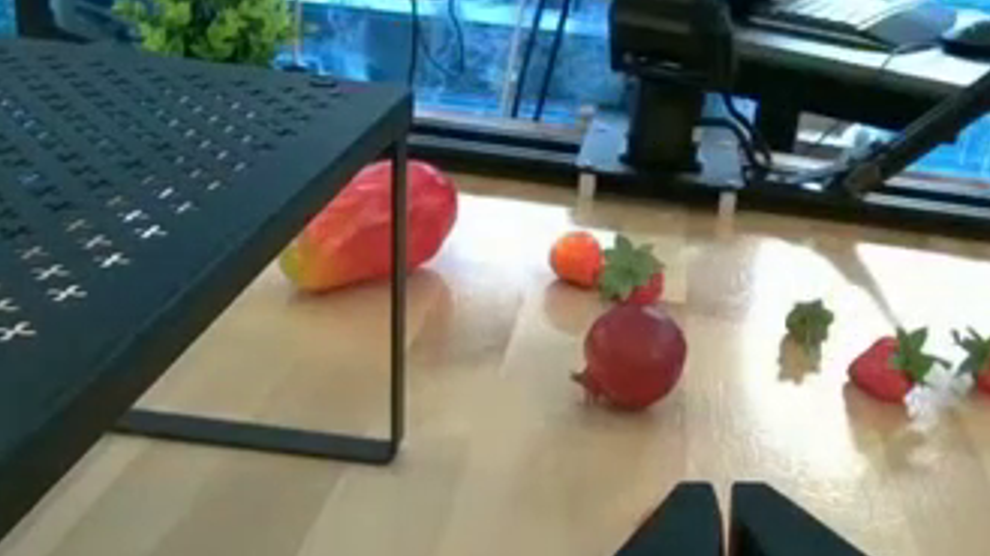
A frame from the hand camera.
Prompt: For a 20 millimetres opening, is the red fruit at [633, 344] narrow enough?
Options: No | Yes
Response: No

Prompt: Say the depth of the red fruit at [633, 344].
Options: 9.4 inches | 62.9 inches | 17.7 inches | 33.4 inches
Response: 17.7 inches

